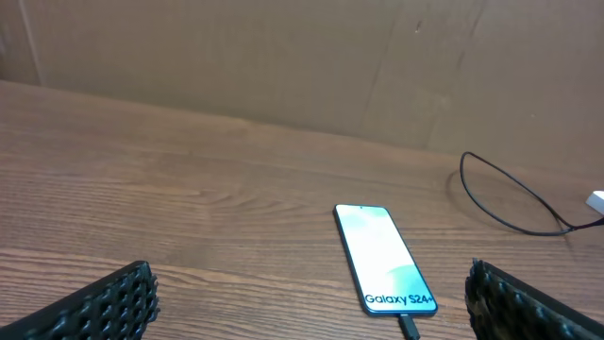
Q1. Report the depth value at the surface at (534, 77).
A) 14.4in
B) 57.4in
C) 36.2in
D) 22.9in
A1. D

Q2. Is the surface at (412, 184) set back farther from the camera than the surface at (532, 116)?
A) No
B) Yes
A2. A

Q3. Let me check the distance from the surface at (534, 84) to the surface at (412, 184).
A) 9.3in
B) 6.6in
C) 13.2in
A3. C

Q4. Given 40in, is the surface at (41, 73) nearer the camera than that?
A) Yes
B) No
A4. A

Q5. Find the depth of the surface at (534, 84).
A) 50.4in
B) 10.6in
C) 23.1in
A5. C

